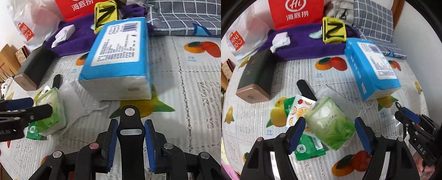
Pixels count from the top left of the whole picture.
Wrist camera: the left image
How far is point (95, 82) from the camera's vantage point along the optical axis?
151 mm

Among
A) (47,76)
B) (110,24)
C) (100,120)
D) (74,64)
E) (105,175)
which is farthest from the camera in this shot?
(47,76)

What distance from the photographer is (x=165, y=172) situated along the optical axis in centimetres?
5.7

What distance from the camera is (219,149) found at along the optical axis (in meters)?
0.09

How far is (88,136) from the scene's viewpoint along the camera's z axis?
164mm

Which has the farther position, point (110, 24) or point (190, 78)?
point (110, 24)

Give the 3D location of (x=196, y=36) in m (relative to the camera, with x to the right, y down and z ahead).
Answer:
(0.185, -0.121, 0.203)

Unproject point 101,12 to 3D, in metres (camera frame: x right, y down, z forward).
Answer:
(-0.033, -0.209, 0.288)

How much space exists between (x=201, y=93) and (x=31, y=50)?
73.5 cm

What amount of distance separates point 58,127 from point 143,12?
321mm

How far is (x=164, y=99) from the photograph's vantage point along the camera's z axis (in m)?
0.15

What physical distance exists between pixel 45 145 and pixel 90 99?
12.1 centimetres

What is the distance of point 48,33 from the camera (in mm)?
456

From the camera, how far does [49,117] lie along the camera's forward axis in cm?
17.0

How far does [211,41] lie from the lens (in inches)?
7.10

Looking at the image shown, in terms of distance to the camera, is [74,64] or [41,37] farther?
[41,37]

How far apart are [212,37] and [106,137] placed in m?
0.29

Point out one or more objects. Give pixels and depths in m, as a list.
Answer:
- black watch strap (132, 146): 0.101 m
